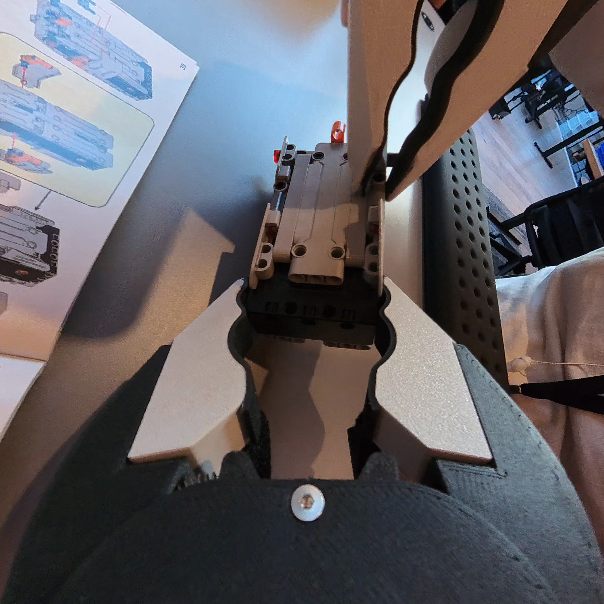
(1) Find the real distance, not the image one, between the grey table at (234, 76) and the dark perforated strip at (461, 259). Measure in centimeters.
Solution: 23.3 cm
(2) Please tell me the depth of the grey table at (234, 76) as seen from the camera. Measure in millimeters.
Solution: 194 mm
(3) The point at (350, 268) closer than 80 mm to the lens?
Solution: nope
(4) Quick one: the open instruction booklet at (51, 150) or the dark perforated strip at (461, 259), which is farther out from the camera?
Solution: the dark perforated strip
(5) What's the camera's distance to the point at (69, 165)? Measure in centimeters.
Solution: 12.3 cm
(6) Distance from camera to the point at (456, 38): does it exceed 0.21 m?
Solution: nope
